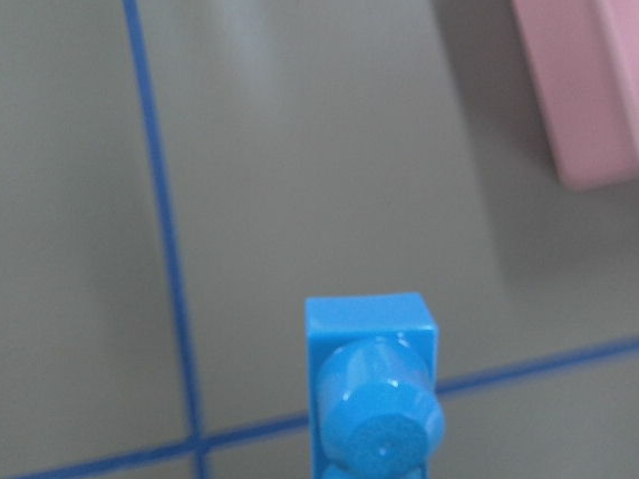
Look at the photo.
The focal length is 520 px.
The surface at (629, 1) lies at roughly 396 mm from the camera.
By my estimate, the surface at (465, 301) is 381 mm from the camera.
The surface at (311, 78) appears at a camera distance of 395 mm.
From the camera's viewpoint, the farther of the surface at (464, 263) and the surface at (377, 358) is the surface at (464, 263).
